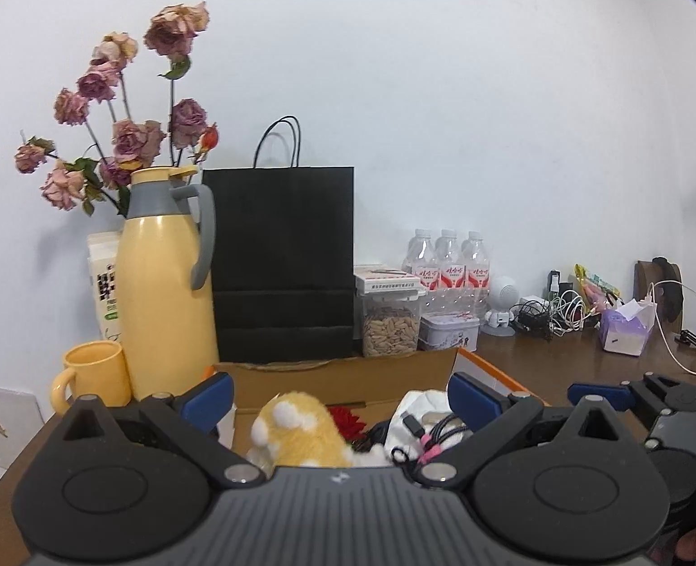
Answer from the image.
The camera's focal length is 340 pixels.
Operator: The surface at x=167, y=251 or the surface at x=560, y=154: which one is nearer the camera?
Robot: The surface at x=167, y=251
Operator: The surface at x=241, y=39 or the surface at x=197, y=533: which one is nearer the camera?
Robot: The surface at x=197, y=533
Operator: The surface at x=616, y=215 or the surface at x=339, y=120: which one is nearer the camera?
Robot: The surface at x=339, y=120
